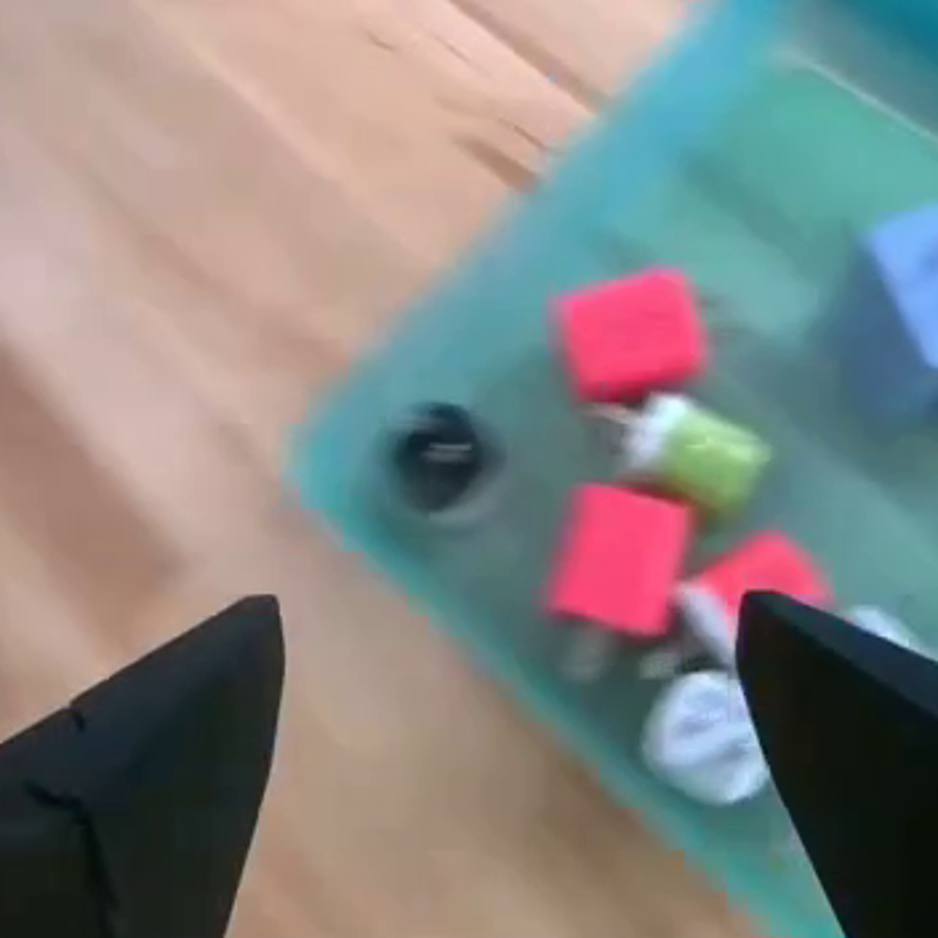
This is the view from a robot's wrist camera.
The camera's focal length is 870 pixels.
**Using the usual image convention with the origin at the top-left corner, which has a smaller row index: the pink plug block located at (627, 528) or the red block located at (632, 334)?
A: the red block
B: the pink plug block**
A

**Is a leftward sweep from the image centre the one that risks meeting the pink plug block located at (627, 528)?
A: yes
B: no**
B

**Which side of the frame should the arm head for if it wants to avoid the pink plug block located at (627, 528): left or right?
A: left
B: right**
A

